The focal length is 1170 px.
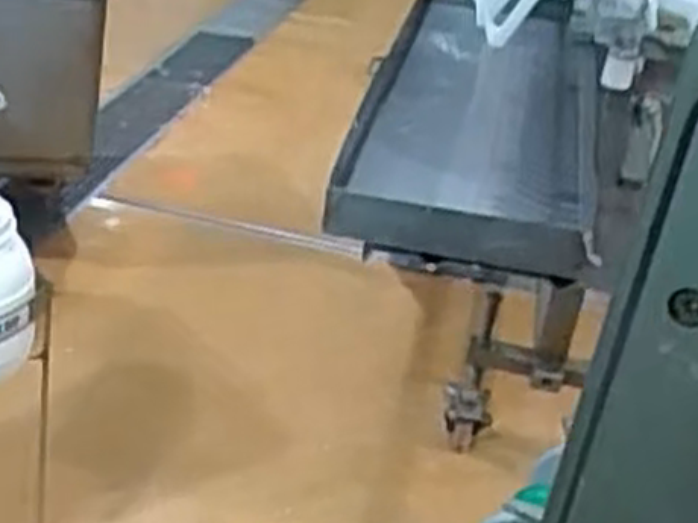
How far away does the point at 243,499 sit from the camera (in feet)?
7.272

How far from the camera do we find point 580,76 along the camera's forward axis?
268.2 cm

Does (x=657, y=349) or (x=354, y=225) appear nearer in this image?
(x=657, y=349)

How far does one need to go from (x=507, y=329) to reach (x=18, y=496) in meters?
1.117

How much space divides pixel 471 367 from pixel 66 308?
989 mm

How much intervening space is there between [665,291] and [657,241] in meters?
0.018

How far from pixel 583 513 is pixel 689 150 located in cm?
15.3

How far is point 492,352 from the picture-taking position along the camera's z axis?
2.530 meters

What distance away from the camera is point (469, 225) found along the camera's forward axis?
1867 mm

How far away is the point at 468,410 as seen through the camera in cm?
253.2

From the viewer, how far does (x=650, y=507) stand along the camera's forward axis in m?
0.458

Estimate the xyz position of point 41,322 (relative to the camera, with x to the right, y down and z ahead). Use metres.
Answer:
(-0.461, 0.090, 1.715)

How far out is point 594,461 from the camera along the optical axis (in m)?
0.471

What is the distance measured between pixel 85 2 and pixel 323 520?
1418 millimetres

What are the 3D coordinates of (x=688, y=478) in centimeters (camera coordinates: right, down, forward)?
(12.5, 8.1, 44.7)

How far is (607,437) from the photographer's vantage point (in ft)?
1.523

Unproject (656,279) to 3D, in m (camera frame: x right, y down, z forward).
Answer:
(0.109, 0.007, 0.435)

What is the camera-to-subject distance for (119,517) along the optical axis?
2124 millimetres

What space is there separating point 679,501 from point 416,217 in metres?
1.423
